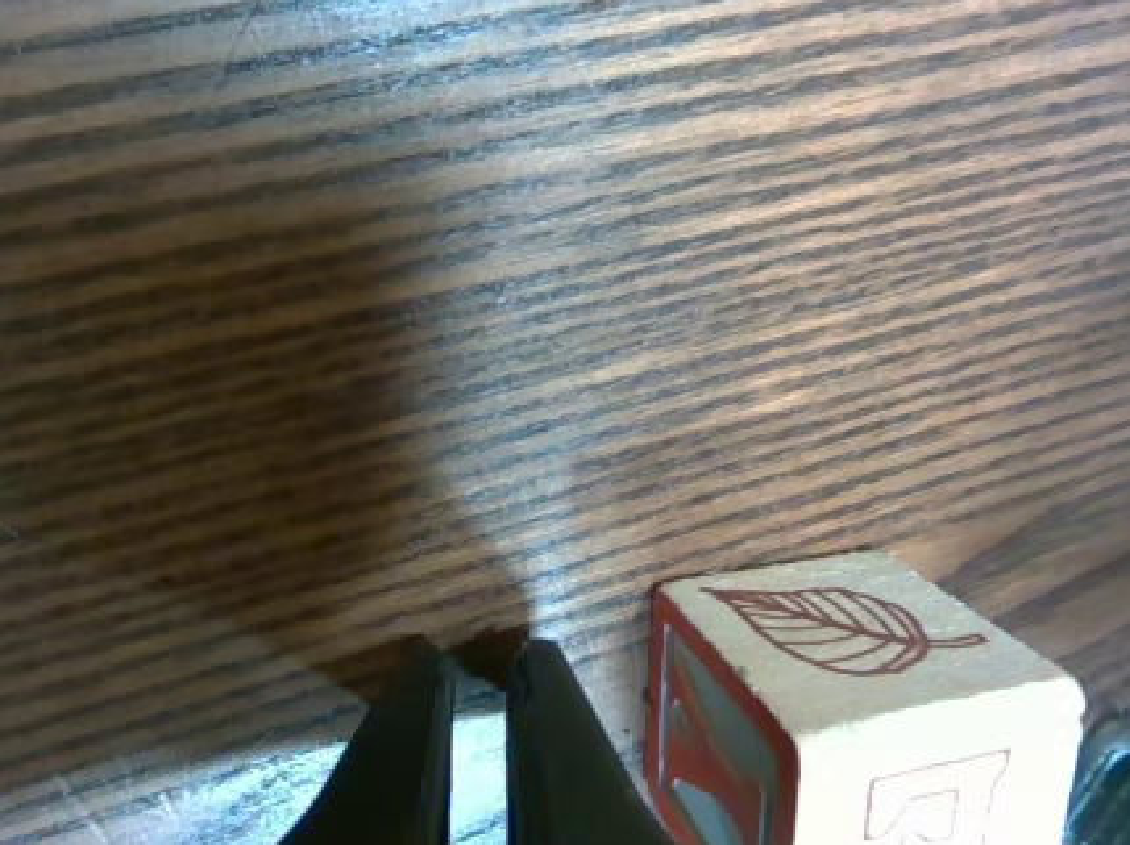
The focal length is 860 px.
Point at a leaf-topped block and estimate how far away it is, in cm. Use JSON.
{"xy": [865, 733], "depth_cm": 7.5}
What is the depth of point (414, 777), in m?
0.065
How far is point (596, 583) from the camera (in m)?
0.098
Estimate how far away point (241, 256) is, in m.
0.079
